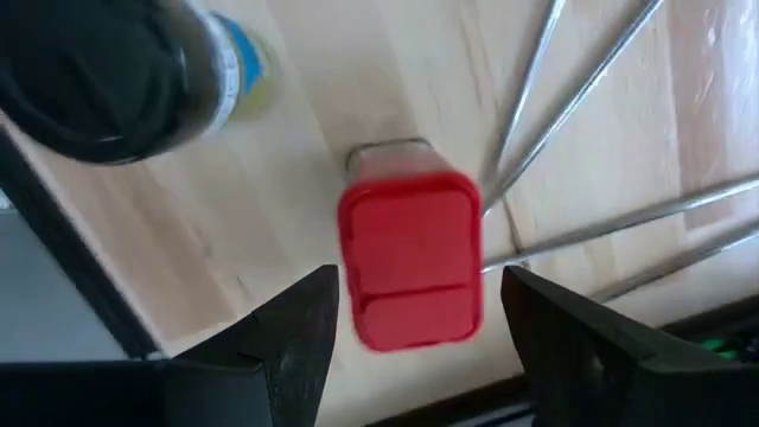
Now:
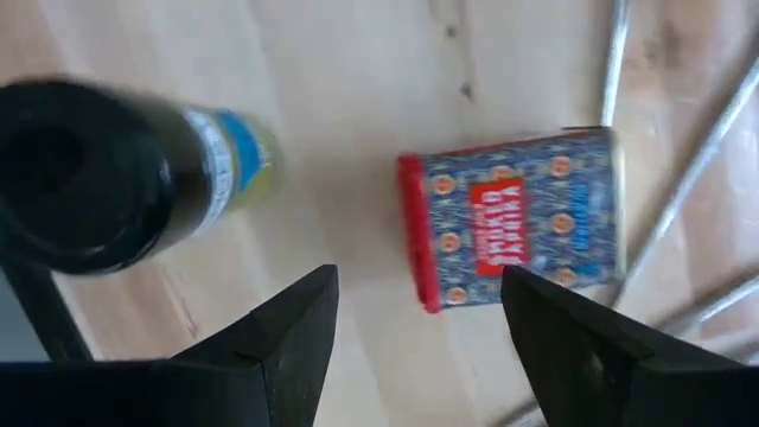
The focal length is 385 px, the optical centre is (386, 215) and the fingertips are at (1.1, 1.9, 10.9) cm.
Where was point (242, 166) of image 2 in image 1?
[246, 70]
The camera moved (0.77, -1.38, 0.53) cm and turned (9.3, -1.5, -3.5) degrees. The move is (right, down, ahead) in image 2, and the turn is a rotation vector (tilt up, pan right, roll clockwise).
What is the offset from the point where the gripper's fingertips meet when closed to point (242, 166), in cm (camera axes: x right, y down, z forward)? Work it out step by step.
Same point in image 1: (246, 70)
Lens distortion: small
Without the rotation = (246, 70) rotated by (-9.3, 1.5, 3.5) degrees = (270, 131)
Shift in y = 131 - 166 = -35 px
Pixels from centre = 131 - 215 = -84 px
Depth = (focal length * move down - pixels from centre * move ahead) / shift = (385 * (-1.38) - (-84) * 0.53) / (-35) = (-531.3 - (-44.52)) / (-35) = -486.78 / (-35) = 13.9 cm
Right of the camera = (x - centre x) * depth / focal length = (242 - 386) * 13.9 / 385 = -5.2 cm
Down from the camera = (y - centre y) * depth / focal length = (166 - 215) * 13.9 / 385 = -1.8 cm
Offset = (right, down, depth) - fingertips = (-5.2, -1.8, 13.9) - (1.1, 1.9, 10.9) = (-6.3, -3.7, 3.0) cm
Between the fingers? no
